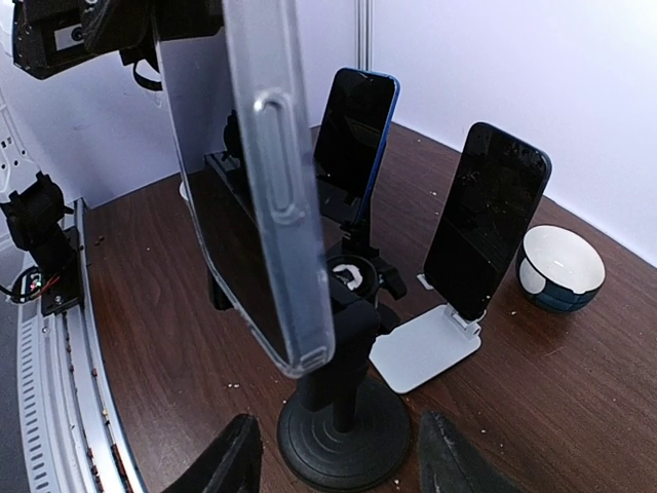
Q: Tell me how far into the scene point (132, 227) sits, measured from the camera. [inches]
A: Its depth is about 19.7 inches.
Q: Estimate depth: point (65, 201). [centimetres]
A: Close to 54.8 centimetres.
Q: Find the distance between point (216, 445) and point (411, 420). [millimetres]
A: Best guess: 249 millimetres.
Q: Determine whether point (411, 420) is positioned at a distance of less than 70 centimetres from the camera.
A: Yes
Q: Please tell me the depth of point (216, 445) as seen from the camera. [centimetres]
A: Depth: 7.3 centimetres.
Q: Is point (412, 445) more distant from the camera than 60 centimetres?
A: No
